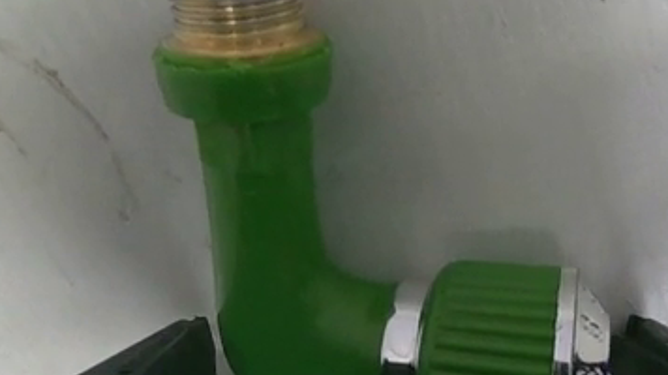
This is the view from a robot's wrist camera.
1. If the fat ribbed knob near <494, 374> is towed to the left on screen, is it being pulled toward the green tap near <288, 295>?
yes
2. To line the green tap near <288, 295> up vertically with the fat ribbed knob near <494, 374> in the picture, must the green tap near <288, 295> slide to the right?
yes
